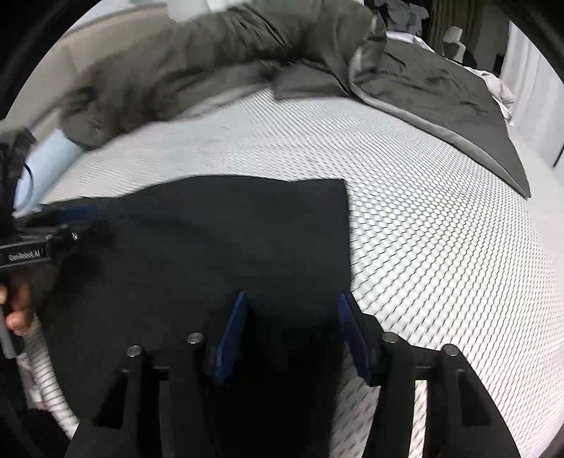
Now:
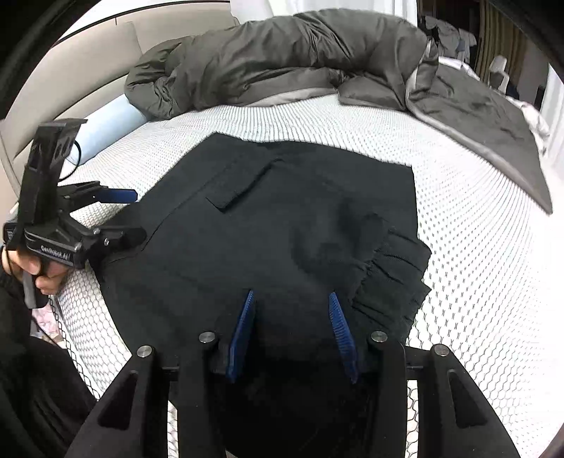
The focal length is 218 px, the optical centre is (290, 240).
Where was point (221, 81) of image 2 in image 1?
[146, 98]
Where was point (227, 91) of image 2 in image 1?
[153, 106]
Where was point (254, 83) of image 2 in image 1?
[179, 92]
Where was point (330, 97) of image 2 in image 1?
[263, 93]
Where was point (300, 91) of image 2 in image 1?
[229, 92]
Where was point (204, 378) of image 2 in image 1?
on the gripper
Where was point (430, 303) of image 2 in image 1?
hidden
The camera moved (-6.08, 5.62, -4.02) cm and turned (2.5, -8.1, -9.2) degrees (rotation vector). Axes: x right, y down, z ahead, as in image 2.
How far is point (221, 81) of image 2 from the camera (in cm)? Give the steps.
Match in image 1: (146, 98)
Lens distortion: too large to triangulate
Depth ≈ 50.4 cm
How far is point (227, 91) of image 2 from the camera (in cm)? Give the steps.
Match in image 1: (153, 106)
Lens distortion: too large to triangulate
Depth ≈ 53.4 cm
